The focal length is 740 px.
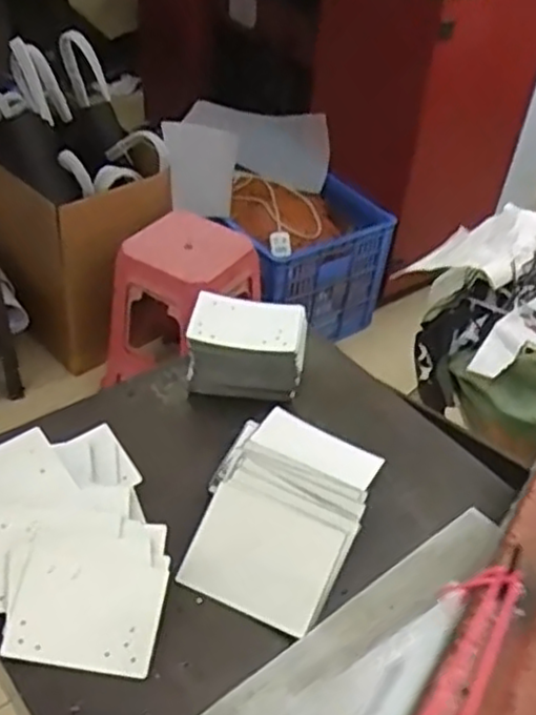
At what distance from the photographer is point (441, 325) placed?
1.349 metres

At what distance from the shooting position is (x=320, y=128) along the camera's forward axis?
2325 millimetres

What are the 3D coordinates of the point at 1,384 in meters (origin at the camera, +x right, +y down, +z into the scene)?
(-0.710, 0.076, 1.980)

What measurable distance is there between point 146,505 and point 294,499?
0.123 metres

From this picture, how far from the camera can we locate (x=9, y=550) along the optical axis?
0.527 metres

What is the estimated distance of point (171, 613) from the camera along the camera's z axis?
52.9 centimetres

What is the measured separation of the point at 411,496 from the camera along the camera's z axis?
618 millimetres

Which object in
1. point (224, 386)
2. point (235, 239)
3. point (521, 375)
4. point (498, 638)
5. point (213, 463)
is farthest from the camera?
point (235, 239)

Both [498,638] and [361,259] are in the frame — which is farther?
[361,259]

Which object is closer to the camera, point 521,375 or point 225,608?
point 225,608

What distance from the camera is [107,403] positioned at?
68.4 centimetres

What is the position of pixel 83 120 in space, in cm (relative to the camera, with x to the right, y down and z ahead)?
(-50.9, -65.0, 210.4)

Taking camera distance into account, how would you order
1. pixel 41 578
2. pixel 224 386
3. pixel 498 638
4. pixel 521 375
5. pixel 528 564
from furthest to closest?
pixel 521 375 → pixel 224 386 → pixel 41 578 → pixel 528 564 → pixel 498 638

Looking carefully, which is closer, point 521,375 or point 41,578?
point 41,578

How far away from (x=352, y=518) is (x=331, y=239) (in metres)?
1.635

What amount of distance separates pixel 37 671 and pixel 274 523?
0.196 meters

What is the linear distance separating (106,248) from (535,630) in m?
1.775

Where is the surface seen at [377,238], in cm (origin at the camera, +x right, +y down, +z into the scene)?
(32.6, -34.7, 219.7)

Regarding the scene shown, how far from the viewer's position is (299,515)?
0.554 m

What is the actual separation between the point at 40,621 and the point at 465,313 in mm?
987

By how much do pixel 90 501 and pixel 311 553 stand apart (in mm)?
175

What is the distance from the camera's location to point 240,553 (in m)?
0.549

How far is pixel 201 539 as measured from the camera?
0.559 metres
